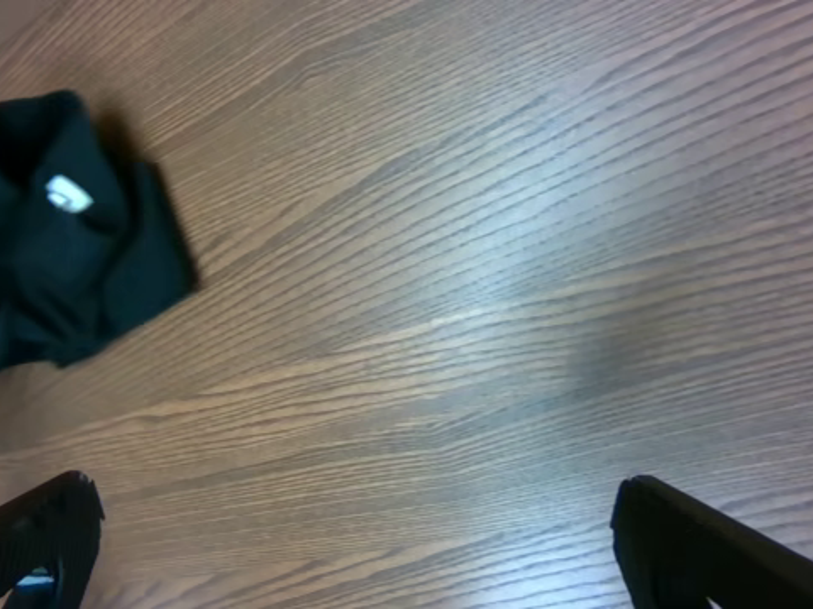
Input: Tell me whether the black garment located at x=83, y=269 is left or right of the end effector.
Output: Left
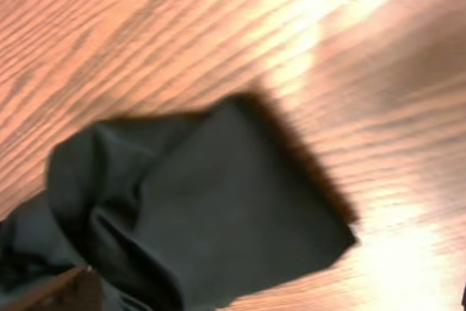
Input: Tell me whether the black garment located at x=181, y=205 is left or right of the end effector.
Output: Left
